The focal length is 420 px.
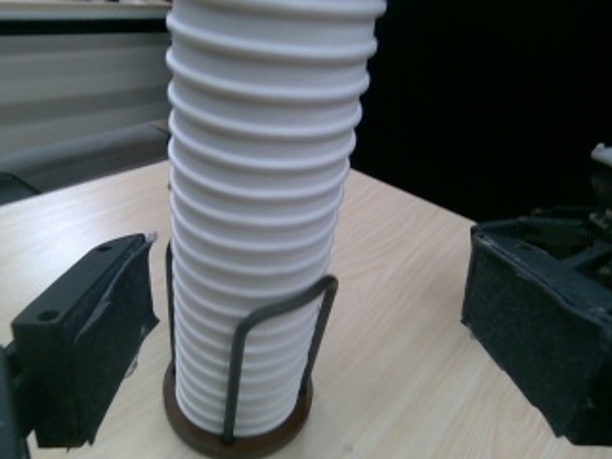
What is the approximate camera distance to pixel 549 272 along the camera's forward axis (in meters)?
0.084

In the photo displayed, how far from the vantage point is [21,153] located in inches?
63.13

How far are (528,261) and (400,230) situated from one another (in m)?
0.462

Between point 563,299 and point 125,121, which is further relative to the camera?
point 125,121

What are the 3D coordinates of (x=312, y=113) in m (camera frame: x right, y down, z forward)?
(0.002, -0.043, 0.157)

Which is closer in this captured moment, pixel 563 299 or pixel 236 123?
pixel 563 299

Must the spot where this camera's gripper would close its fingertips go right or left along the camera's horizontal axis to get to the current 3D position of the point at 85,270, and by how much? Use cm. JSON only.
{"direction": "left", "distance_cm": 4.2}

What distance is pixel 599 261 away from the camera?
1.019ft

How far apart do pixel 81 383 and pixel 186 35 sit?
0.398 feet

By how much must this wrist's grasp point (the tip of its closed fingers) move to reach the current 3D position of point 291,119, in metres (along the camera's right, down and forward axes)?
(-0.005, -0.049, 0.041)

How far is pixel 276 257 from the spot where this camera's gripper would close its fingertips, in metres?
0.078

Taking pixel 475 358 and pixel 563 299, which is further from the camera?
pixel 475 358

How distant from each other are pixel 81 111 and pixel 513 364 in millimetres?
1853

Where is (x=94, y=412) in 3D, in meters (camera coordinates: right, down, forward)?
(-0.038, 0.033, 0.070)

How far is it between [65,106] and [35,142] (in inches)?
7.26

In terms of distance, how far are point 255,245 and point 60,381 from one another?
0.124 m

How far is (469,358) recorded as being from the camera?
1.229 ft

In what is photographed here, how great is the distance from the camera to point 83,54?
5.015ft

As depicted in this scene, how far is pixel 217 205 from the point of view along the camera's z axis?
0.175m

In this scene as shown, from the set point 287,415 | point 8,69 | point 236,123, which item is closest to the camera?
point 236,123

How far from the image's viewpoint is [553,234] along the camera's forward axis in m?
0.364

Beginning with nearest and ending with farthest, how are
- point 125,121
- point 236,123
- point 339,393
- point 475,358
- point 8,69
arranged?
point 236,123
point 339,393
point 475,358
point 8,69
point 125,121

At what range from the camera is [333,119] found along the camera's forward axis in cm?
16.4

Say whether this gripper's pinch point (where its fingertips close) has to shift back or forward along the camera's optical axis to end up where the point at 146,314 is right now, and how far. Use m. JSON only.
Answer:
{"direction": "back", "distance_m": 0.022}

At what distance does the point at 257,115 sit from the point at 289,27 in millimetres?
32

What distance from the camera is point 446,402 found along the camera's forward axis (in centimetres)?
33.0

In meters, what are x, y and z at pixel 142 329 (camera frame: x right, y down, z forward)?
(-0.036, 0.022, 0.089)
